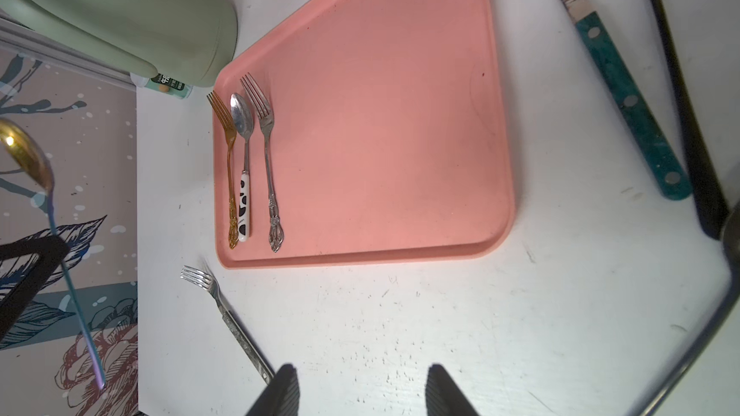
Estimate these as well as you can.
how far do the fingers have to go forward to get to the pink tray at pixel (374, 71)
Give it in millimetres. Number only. 245
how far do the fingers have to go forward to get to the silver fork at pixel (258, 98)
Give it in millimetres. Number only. 334
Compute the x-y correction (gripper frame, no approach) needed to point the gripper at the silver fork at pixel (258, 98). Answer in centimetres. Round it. left by 14 / up by 5
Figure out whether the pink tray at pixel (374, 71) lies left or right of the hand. right
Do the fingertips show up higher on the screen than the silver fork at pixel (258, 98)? no
